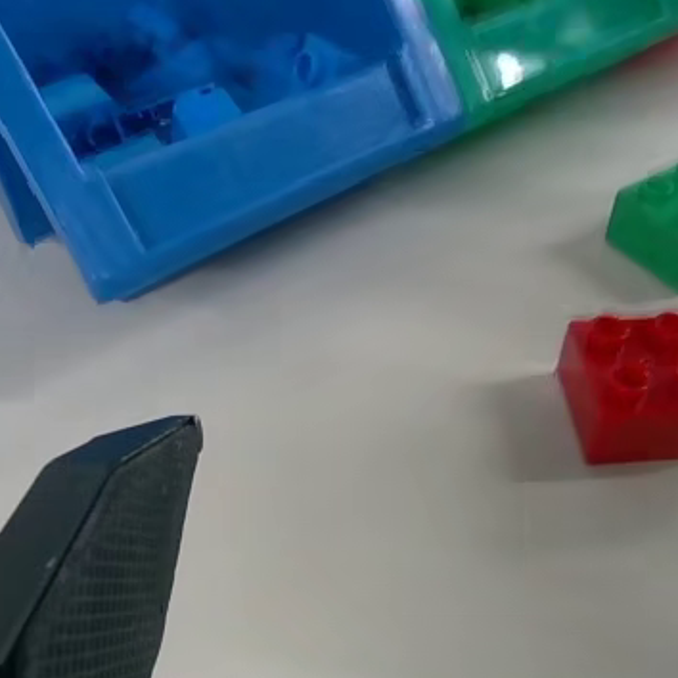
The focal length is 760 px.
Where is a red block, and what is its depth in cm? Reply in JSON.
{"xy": [644, 384], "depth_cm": 17.5}
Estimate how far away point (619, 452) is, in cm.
18.2
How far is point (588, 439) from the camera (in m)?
0.183
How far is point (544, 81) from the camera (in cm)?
26.2
